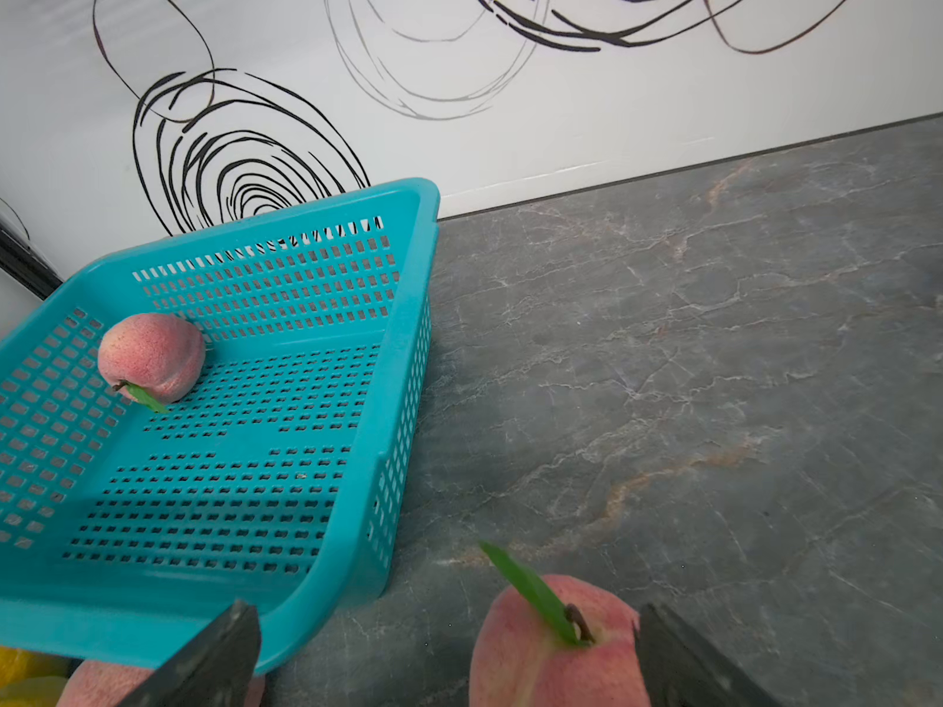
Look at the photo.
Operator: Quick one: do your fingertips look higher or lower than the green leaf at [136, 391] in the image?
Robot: lower
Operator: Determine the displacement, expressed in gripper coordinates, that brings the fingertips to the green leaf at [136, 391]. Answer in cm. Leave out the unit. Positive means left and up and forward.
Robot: +26.1, -8.6, +21.5
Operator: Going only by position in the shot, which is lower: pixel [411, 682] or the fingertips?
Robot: pixel [411, 682]
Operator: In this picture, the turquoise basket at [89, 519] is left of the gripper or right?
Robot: left
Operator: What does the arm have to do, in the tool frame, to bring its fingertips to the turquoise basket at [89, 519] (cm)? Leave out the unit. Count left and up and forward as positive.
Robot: +28.2, -15.9, +15.7
